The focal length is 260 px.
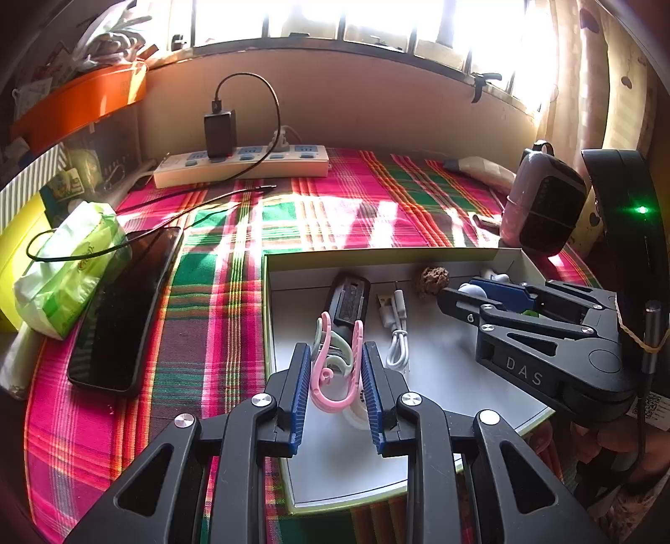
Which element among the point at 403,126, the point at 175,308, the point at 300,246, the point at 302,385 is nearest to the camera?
the point at 302,385

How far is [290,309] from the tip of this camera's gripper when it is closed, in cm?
5.5

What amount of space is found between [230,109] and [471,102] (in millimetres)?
491

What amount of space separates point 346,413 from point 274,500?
0.063 metres

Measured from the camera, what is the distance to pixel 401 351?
0.151 metres

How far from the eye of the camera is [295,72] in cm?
33.9

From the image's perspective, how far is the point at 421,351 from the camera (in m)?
0.163

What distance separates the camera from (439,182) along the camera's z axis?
0.384 m

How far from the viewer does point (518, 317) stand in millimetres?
106

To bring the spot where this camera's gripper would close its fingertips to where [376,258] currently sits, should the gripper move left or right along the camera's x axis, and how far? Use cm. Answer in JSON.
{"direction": "right", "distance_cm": 2.9}

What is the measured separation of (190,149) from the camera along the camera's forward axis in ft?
1.293

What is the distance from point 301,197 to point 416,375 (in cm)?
22.1

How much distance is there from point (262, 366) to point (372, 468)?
3.42 inches

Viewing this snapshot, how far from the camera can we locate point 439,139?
18.07 inches

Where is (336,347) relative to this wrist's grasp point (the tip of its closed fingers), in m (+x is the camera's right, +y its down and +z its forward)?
(0.001, -0.003, -0.003)

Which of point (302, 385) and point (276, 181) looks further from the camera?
point (276, 181)

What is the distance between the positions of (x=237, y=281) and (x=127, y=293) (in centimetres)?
9.7

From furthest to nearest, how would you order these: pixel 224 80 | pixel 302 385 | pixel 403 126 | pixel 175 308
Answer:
1. pixel 403 126
2. pixel 224 80
3. pixel 175 308
4. pixel 302 385

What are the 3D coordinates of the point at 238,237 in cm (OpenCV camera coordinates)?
(-8.9, -4.3, 22.3)

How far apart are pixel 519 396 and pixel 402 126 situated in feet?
1.633

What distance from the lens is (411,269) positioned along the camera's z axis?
19.4cm

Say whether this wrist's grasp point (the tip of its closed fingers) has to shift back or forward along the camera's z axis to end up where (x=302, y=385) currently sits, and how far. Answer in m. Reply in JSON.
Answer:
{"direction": "back", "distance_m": 0.040}

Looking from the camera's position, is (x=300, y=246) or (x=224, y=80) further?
(x=224, y=80)

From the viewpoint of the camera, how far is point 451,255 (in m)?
0.193

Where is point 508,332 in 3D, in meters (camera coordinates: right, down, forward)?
(0.079, 0.022, 0.097)

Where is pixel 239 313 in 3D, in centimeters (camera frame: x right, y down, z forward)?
(-6.5, 2.0, 16.9)
